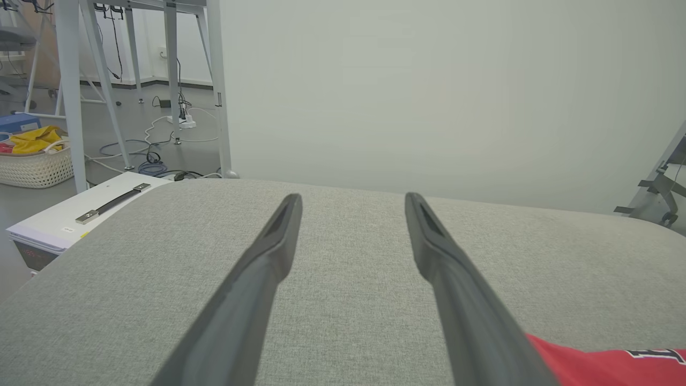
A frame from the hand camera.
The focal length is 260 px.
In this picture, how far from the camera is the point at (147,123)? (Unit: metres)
around 1.720 metres

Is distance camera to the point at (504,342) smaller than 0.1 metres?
yes

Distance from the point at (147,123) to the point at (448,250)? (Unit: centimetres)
around 215.7 centimetres

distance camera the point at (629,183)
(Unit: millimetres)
around 699 millimetres

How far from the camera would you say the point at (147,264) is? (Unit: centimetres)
around 27.9 centimetres

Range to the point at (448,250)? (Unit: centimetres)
around 7.7 centimetres

